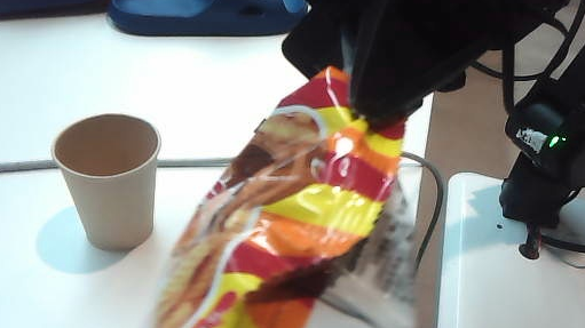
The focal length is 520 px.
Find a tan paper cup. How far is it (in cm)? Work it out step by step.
Location: (104, 153)
Edge pixels: (106, 114), (106, 249)
Apparent size = 249 - 114 = 135 px
Physical size ≈ 10.9 cm
Distance from the camera = focal length · physical size / apparent size = 520 · 10.9 / 135 = 42.0 cm
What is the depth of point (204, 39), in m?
0.71
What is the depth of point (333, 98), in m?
0.15
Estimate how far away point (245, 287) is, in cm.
10.2
